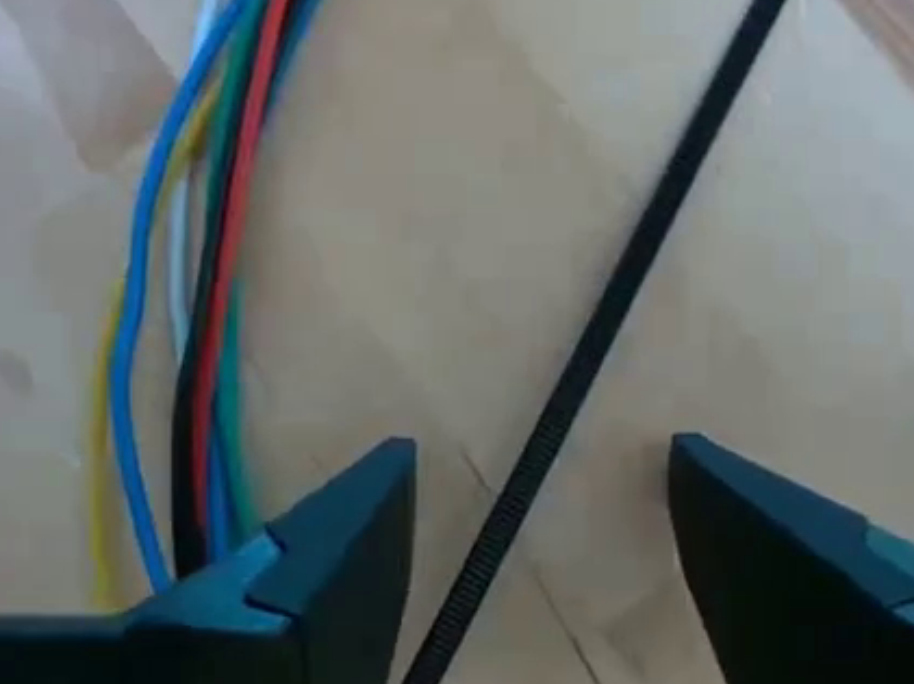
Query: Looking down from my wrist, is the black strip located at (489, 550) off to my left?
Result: Yes.
